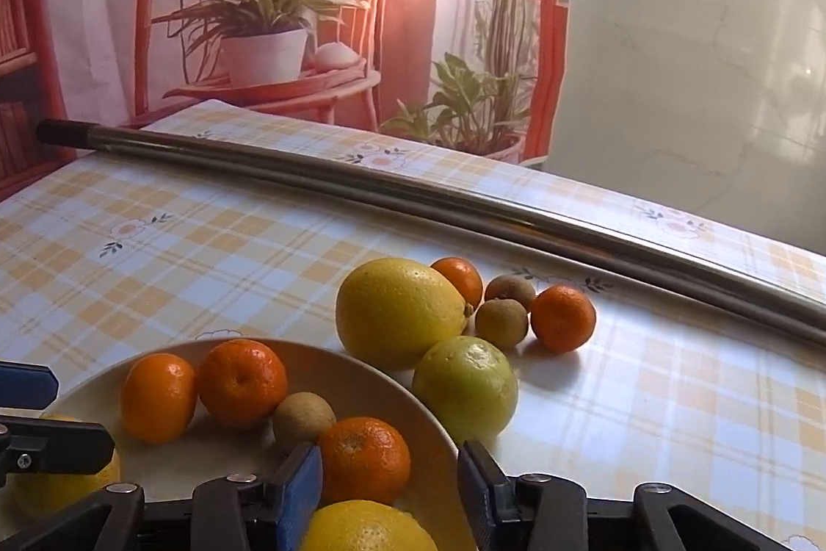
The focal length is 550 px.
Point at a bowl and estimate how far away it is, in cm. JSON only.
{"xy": [167, 472], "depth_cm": 22.0}
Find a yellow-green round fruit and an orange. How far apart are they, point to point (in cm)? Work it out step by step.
Yellow-green round fruit: pixel (465, 380), depth ≈ 22.5 cm
Orange: pixel (241, 373), depth ≈ 22.5 cm
Offset in the image plane ≈ 9.4 cm
Depth offset = 22.5 − 22.5 = 0.0 cm
Total distance = √(offset in the image plane² + depth offset²) = √(9.4² + 0.0²) = 9.4 cm
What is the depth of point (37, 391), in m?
0.194
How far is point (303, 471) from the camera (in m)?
0.113
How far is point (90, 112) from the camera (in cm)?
65.4
